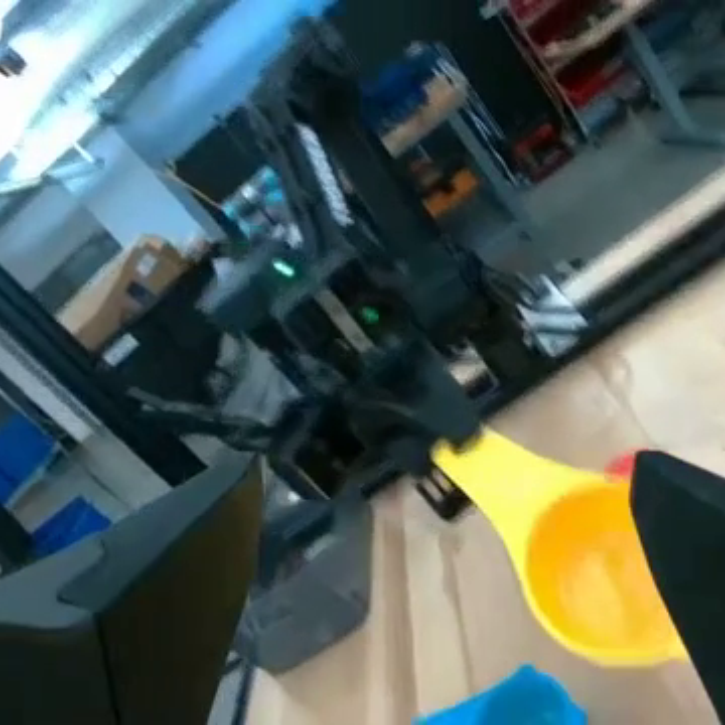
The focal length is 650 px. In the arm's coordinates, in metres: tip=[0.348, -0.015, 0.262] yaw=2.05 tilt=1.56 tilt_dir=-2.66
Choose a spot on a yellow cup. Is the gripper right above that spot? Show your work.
Yellow cup: pixel (554, 506)
Spot straight below the gripper: below the image
Offset right in the image ~ -0.011 m
Offset up in the image ~ 0.130 m
Image right, in the arm's axes = (cos(yaw), sin(yaw)) = (cos(2.05), sin(2.05)) = (-0.461, 0.887)
Image up, in the arm's axes = (-sin(yaw), cos(yaw)) = (-0.887, -0.461)
Move = offset right * image right + offset up * image up = -0.011 * (-0.461, 0.887) + 0.130 * (-0.887, -0.461) = (-0.110, -0.070) m
Target = tip + move = (0.348, -0.015) + (-0.110, -0.070) = (0.238, -0.085) m
Distance to move = sqrt((-0.110)**2 + (-0.070)**2) = 0.130 m
Lined up (within 0.02 m)? 0.130 >= 0.02, so no
